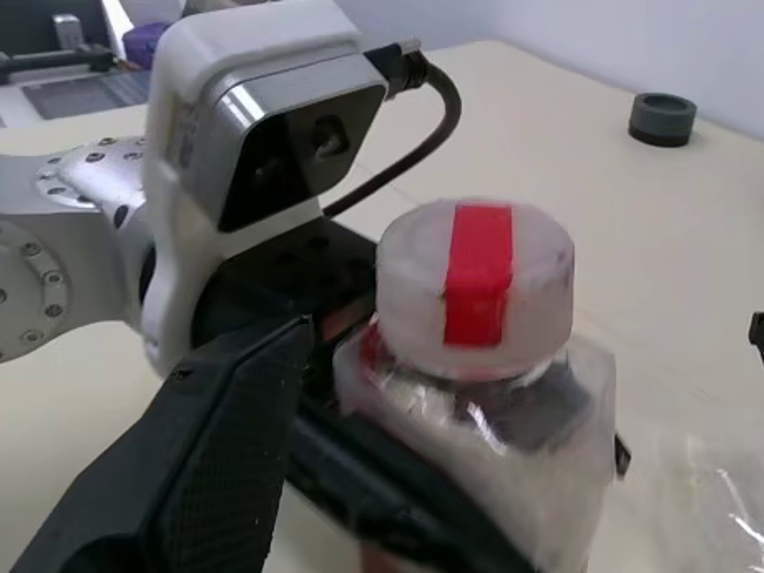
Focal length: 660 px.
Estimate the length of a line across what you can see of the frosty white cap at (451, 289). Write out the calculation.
Physical size ≈ 3.6 cm
Edge pixels: (377, 289), (572, 289)
Size in the image = 572 - 377 = 195 px
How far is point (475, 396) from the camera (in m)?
0.120
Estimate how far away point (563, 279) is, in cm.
12.0
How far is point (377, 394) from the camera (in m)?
0.126
